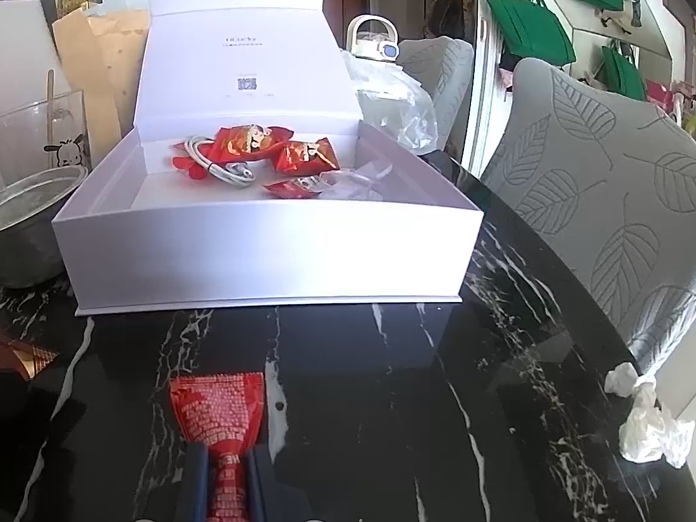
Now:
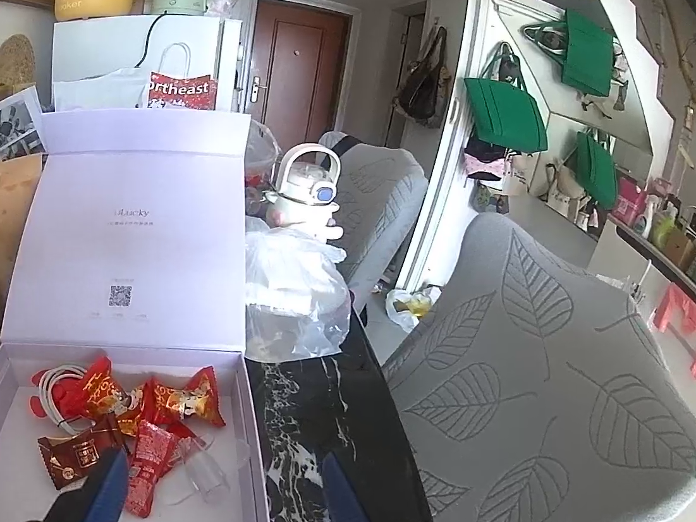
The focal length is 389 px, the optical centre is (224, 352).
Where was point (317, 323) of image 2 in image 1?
[415, 112]
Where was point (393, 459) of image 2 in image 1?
[507, 215]
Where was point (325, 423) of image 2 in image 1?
hidden
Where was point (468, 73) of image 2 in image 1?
out of view
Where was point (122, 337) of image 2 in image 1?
[253, 109]
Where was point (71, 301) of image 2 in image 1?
[202, 91]
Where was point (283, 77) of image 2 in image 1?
hidden
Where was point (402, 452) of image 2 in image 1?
[512, 213]
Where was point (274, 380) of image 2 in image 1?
hidden
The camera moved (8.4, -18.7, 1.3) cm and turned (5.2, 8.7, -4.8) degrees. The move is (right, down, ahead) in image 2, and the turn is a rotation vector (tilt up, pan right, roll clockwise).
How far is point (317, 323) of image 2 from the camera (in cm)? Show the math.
Same point in image 1: (415, 112)
Lens distortion: too large to triangulate
Depth ≈ 36.6 cm
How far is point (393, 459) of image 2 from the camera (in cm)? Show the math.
Same point in image 1: (507, 215)
Lens distortion: too large to triangulate
Depth ≈ 33.2 cm
